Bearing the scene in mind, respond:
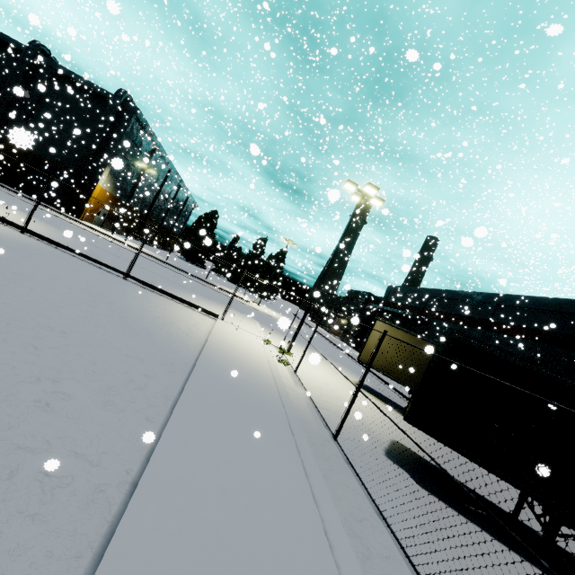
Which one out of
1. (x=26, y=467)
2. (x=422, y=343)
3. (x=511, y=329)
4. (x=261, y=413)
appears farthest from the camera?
(x=511, y=329)

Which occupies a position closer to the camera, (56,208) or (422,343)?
(422,343)

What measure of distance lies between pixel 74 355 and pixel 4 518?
351 centimetres

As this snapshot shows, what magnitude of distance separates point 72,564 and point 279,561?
1974 millimetres

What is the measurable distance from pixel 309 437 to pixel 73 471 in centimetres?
492

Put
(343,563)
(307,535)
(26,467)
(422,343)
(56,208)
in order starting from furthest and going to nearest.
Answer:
(56,208) → (422,343) → (307,535) → (343,563) → (26,467)

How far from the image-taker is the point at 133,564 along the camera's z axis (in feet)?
8.00

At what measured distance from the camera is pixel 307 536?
3.63 metres

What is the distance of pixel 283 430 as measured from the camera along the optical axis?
616 cm

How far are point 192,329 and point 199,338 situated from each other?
943 millimetres

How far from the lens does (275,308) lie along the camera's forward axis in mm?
53469

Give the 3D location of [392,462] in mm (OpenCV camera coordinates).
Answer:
(2823, 4713, 7754)

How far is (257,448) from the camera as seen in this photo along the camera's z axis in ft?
16.5

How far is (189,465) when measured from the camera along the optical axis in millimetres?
3840

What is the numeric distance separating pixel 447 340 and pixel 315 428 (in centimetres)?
433

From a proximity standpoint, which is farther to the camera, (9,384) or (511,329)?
(511,329)

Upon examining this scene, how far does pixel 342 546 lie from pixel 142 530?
2502 millimetres

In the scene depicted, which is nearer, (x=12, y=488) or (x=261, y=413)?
(x=12, y=488)

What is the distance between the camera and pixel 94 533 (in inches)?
106

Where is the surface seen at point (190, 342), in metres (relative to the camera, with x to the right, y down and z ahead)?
(-3.22, 1.84, 9.59)

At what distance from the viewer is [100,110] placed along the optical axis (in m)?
35.8

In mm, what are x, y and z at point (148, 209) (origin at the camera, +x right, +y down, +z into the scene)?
(-26751, -14977, 55406)

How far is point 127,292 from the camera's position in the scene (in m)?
12.1
